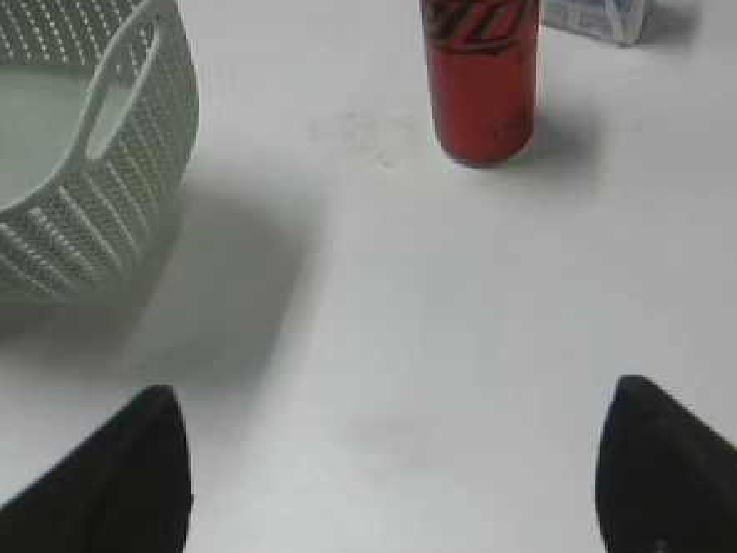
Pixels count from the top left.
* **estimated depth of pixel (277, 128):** 19 inches
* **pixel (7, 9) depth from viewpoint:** 16 inches
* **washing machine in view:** No
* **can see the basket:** Yes
